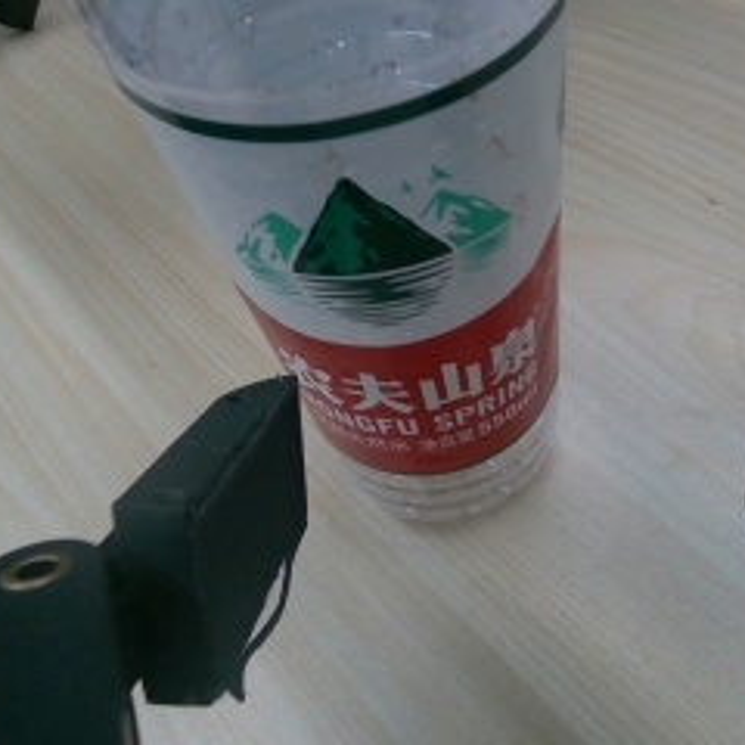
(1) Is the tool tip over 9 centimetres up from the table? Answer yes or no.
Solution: No
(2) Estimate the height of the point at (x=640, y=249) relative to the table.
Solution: About 0.0 centimetres
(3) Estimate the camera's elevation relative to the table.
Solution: About 16.6 centimetres
